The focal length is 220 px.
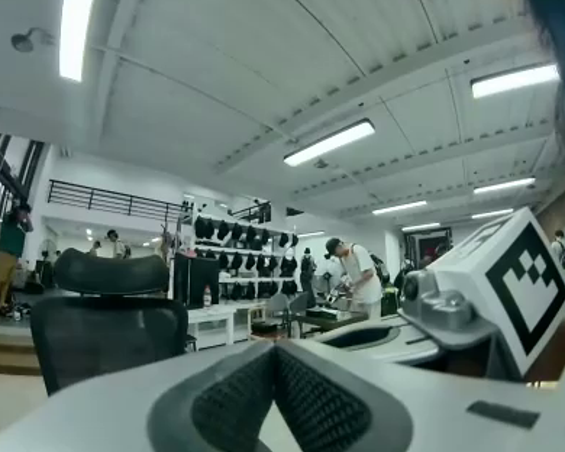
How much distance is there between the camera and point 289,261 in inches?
144.09

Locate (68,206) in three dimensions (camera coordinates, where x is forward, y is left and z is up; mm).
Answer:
(4956, 6428, 661)

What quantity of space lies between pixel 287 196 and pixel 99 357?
424.0 centimetres

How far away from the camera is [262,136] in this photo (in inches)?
108.05

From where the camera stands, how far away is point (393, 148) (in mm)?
2936

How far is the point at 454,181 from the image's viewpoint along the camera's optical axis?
3.754 meters

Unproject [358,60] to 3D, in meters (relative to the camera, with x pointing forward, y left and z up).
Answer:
(1.598, -0.664, 1.434)

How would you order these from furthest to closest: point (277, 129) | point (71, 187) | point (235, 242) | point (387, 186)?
point (71, 187), point (387, 186), point (235, 242), point (277, 129)

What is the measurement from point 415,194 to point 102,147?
230.01 inches

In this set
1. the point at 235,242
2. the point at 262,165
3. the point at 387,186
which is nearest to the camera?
the point at 235,242

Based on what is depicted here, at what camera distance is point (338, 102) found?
1.984 metres

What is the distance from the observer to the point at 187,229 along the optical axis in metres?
2.924

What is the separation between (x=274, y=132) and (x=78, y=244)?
7.272 m

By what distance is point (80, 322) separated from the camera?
488 millimetres

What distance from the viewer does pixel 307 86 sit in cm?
193.3

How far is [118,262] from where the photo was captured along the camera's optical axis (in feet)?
1.971

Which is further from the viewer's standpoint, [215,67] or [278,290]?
[278,290]

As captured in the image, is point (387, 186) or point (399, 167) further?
point (387, 186)

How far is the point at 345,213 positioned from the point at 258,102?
11.569 ft

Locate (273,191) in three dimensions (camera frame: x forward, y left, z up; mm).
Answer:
(4366, 187, 688)

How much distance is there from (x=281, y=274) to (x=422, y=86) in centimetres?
319.6

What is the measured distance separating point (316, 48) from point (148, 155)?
2731mm

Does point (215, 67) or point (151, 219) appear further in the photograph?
point (151, 219)
